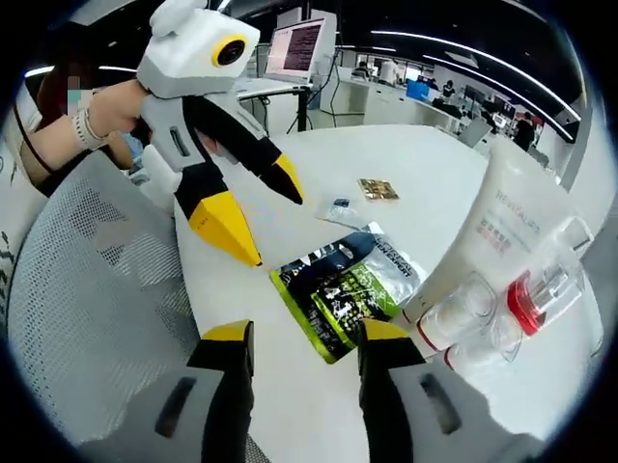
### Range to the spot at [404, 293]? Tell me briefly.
From where the picture was taken, the spot at [404, 293] is about 0.203 m away.

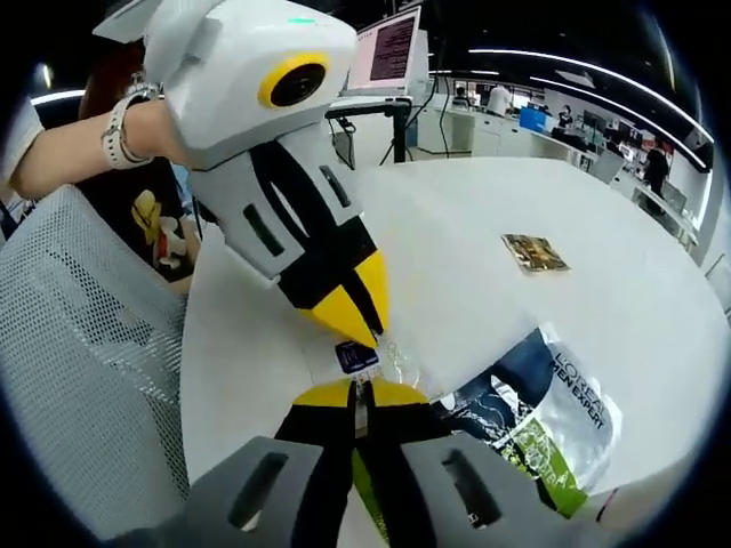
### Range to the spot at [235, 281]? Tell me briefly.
From where the picture was taken, the spot at [235, 281] is about 0.196 m away.

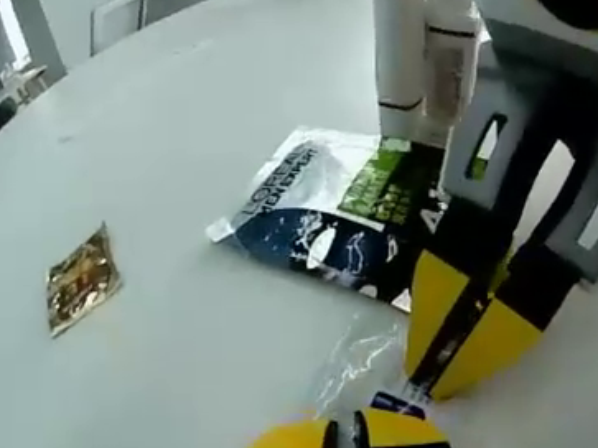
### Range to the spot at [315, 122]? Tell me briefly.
From where the picture was taken, the spot at [315, 122] is about 0.261 m away.

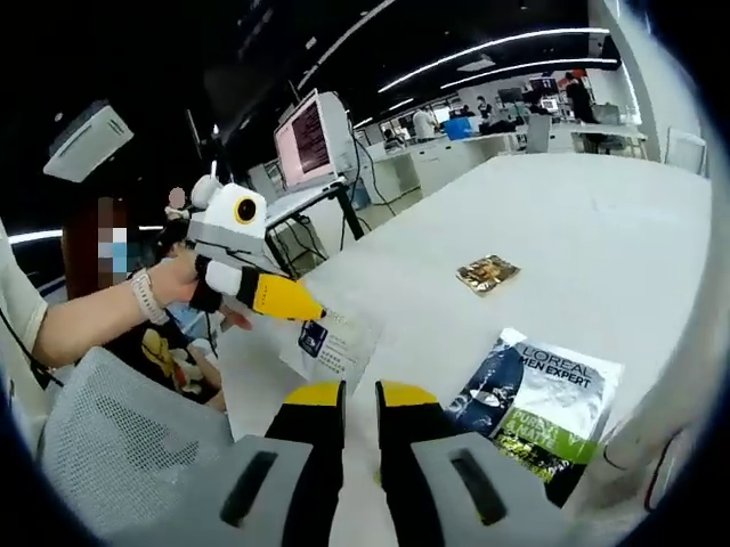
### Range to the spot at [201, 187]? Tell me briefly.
From where the picture was taken, the spot at [201, 187] is about 0.192 m away.

